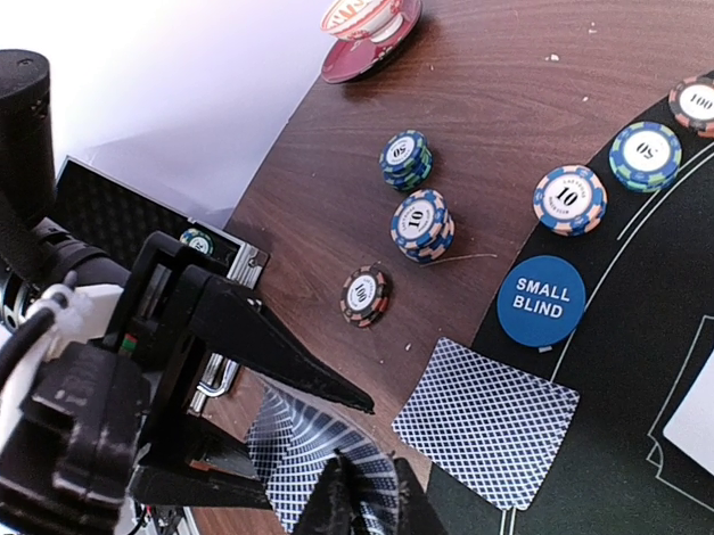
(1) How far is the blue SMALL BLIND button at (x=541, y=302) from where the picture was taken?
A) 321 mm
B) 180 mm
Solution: B
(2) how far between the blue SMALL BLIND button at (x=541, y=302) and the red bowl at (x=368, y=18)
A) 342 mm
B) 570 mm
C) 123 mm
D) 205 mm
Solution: A
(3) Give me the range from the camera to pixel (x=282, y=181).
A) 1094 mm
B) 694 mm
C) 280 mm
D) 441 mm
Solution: D
